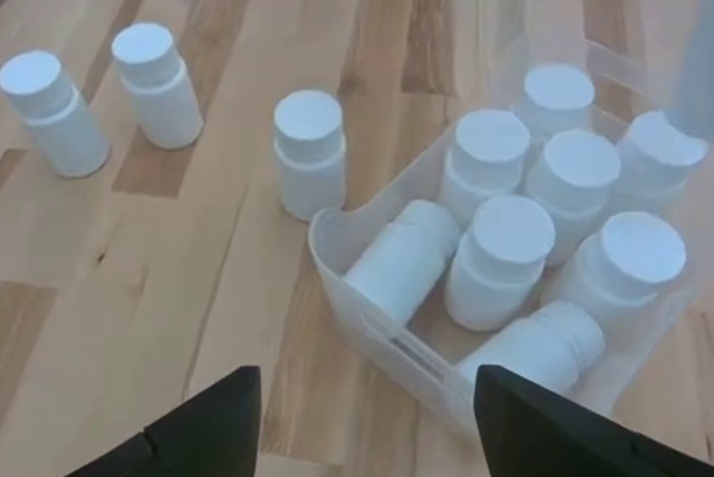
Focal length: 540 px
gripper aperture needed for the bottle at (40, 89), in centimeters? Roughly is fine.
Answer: About 4 centimeters
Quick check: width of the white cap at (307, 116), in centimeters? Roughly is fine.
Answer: About 3 centimeters
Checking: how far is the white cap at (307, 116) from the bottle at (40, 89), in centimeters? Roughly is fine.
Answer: About 15 centimeters
